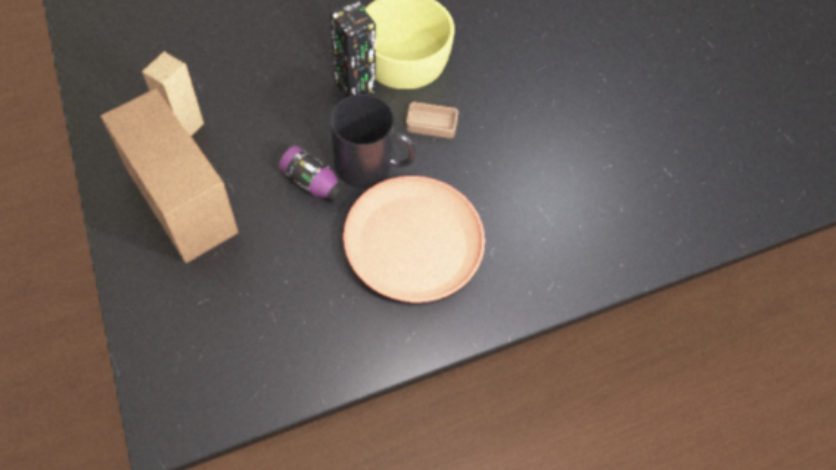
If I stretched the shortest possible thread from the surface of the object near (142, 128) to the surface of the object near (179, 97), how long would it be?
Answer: ~0.9 cm.
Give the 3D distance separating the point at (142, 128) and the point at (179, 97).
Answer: ~10.8 cm.
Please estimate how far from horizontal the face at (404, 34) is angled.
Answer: ~1°.
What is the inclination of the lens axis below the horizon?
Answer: ~62°.
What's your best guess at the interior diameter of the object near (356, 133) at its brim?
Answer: ~9.2 cm.
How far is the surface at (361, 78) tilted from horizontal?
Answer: ~90°.
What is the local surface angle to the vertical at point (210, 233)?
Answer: ~0°.
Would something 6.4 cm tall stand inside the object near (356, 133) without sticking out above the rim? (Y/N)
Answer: Y.
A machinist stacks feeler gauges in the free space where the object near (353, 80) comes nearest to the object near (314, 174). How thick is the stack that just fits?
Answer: ~13.5 cm.
